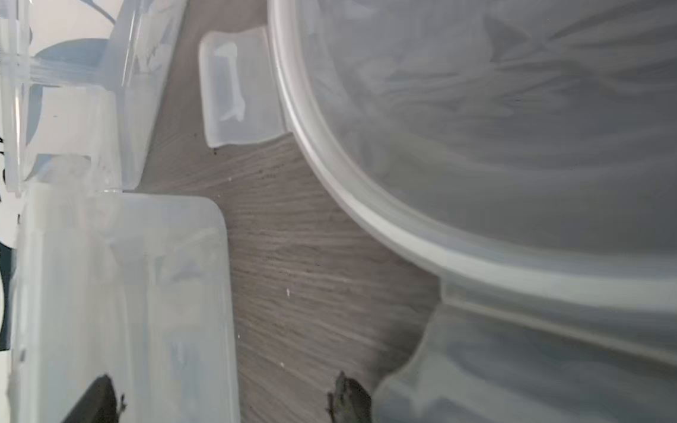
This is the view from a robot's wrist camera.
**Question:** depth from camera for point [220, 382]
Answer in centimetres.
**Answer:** 16.7 cm

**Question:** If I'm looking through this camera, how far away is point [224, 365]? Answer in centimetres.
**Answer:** 17.0 cm

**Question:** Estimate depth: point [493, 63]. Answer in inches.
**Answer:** 3.2 in

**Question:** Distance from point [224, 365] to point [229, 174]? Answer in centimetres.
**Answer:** 7.9 cm

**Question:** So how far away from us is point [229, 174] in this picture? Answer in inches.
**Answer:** 7.2 in

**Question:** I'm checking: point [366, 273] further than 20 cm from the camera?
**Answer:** No

